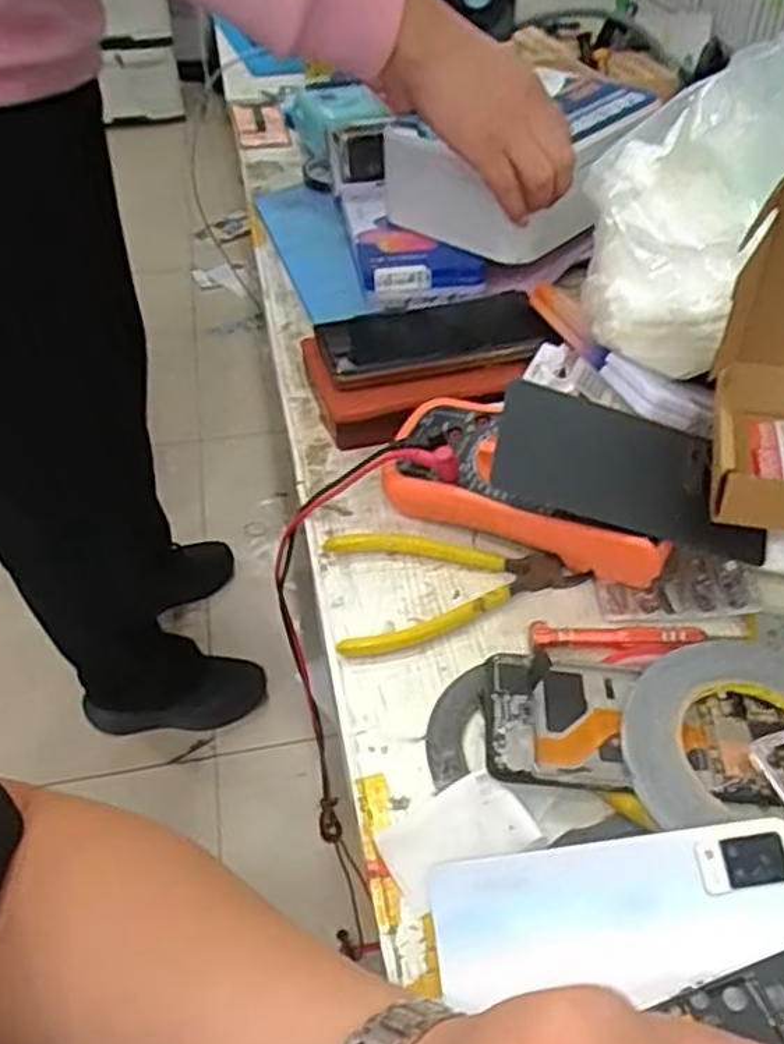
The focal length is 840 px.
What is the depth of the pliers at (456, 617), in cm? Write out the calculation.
Edges: (323, 545), (586, 578)
Actual size parallel to the image plane ≈ 15.5 cm
Size in the image = √((586 - 323)² + (578 - 545)²) = 265 px
Depth = focal length × actual size / size in the image = 840 × 15.5 / 265 = 49.1 cm
